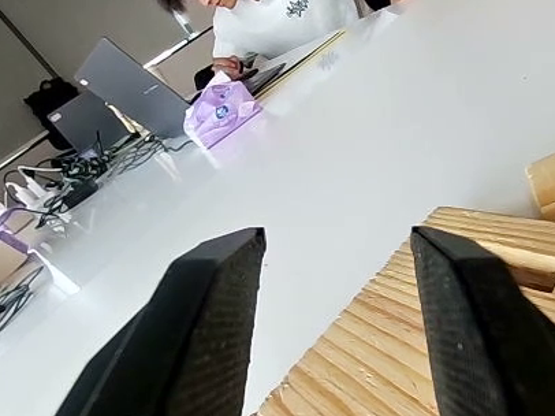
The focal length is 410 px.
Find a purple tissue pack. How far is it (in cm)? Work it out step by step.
Location: (224, 107)
Edge pixels: (187, 133), (246, 89)
Size in the image = √((246 - 187)² + (133 - 89)²) = 74 px
Real size ≈ 12.3 cm
Depth = focal length · real size / size in the image = 410 · 12.3 / 74 = 68.1 cm
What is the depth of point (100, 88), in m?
0.925
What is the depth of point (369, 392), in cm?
12.8
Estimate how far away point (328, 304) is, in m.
0.211
